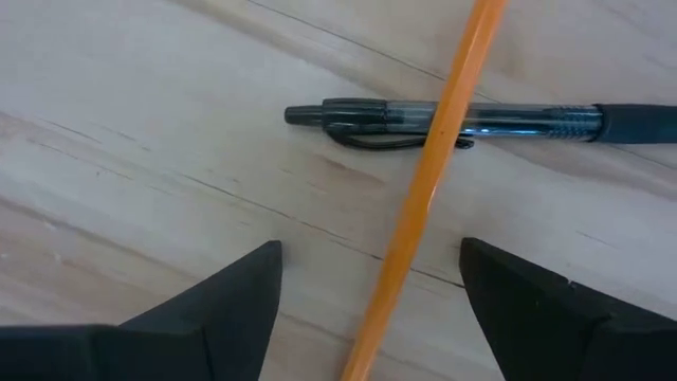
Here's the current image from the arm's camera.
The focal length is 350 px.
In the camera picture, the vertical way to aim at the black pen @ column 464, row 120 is up.
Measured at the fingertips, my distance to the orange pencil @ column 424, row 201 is 1.0 inches.
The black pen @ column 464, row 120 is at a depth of 3.9 inches.
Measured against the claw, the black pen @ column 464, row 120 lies right.
